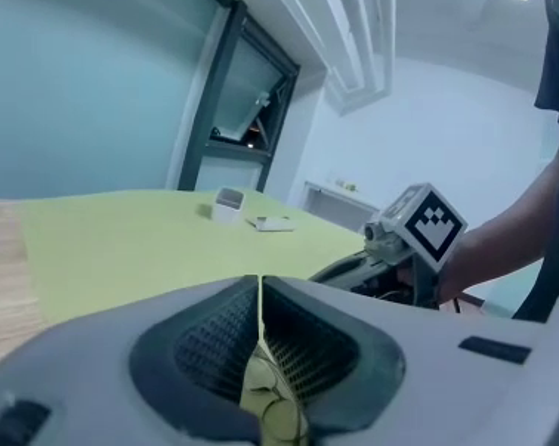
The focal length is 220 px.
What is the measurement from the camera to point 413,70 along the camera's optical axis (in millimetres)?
2051

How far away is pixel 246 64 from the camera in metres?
1.326

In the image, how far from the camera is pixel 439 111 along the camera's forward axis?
6.749 feet

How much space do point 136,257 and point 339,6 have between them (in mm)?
1745

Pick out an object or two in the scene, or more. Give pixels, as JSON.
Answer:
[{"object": "glasses", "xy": [272, 402]}]

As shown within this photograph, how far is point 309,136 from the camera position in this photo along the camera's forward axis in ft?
6.146

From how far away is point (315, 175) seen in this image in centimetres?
252.9

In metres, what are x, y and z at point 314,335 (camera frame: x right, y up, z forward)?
(0.013, -0.041, 0.080)

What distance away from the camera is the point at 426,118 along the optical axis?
213.8 cm

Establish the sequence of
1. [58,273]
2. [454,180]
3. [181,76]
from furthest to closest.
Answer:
[454,180]
[181,76]
[58,273]

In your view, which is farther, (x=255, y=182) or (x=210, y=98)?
(x=255, y=182)

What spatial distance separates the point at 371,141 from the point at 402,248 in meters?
2.622

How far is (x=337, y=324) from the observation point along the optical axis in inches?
2.78

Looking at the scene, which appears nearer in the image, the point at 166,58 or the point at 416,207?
the point at 416,207

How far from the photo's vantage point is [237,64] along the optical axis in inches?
49.96

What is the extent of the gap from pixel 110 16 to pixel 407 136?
9.195ft

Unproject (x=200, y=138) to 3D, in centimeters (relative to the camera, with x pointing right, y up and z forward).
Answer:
(-44.5, 46.7, 113.7)

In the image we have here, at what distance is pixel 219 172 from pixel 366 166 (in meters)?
1.793
